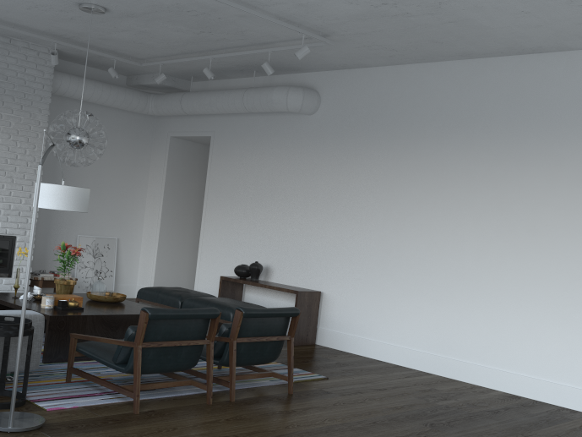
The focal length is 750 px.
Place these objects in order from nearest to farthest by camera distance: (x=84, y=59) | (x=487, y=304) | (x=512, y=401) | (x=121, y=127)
(x=512, y=401) → (x=487, y=304) → (x=84, y=59) → (x=121, y=127)

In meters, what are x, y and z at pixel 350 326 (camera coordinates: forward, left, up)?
(8.39, -0.66, -1.21)

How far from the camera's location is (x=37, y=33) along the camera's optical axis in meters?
8.71

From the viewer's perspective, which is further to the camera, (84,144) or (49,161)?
(49,161)

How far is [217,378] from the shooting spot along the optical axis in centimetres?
574

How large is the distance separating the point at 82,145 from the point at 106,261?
407cm

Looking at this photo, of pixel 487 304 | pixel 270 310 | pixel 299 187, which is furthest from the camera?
pixel 299 187

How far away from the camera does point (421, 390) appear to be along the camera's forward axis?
671 centimetres

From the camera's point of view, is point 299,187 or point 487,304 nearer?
point 487,304

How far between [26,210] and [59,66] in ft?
6.92

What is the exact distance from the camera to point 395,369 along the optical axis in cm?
759

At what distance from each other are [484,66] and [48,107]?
5.37 metres

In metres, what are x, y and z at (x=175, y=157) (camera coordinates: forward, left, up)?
(11.14, 1.71, 0.90)

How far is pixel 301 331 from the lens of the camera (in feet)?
27.8

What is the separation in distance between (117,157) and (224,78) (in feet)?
6.67

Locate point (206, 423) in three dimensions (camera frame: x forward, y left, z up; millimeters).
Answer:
(4937, 552, -1340)

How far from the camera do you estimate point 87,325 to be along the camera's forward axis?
6399 millimetres

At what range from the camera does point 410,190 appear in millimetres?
7954

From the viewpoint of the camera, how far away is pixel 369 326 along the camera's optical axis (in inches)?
323

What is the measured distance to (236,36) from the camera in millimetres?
7772

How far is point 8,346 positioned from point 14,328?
1.20ft

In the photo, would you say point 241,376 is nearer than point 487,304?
Yes

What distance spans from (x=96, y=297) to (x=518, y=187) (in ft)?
13.7
